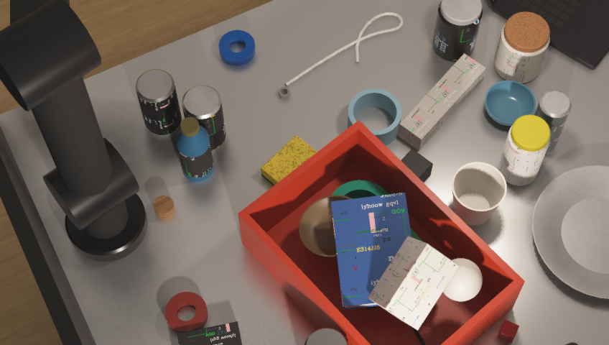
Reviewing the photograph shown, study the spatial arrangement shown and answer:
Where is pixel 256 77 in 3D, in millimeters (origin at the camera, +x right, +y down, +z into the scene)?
(-88, -173, 2027)

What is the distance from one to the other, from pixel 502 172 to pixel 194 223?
534 millimetres

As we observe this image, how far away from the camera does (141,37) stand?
9.344 feet

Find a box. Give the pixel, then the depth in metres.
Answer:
(414, 282), 1.646 metres

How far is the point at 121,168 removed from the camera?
171.5cm

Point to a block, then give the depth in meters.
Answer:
(508, 331), 1.777 meters

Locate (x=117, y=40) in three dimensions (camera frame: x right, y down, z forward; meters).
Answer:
(-0.478, -0.337, 2.844)

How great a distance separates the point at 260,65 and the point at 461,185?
43.7 cm

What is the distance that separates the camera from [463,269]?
1.70 meters

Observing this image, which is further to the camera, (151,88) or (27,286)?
(27,286)

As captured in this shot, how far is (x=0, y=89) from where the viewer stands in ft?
9.12

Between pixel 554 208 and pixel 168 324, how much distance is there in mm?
677

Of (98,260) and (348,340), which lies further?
(98,260)

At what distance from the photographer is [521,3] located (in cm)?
208.1

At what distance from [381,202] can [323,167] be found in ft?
0.42

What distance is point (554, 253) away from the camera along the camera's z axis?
185.1 cm

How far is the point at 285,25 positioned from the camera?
2078 mm

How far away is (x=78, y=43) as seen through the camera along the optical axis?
1.38m

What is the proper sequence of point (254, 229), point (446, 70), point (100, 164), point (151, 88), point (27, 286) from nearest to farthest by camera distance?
point (100, 164) < point (254, 229) < point (151, 88) < point (446, 70) < point (27, 286)
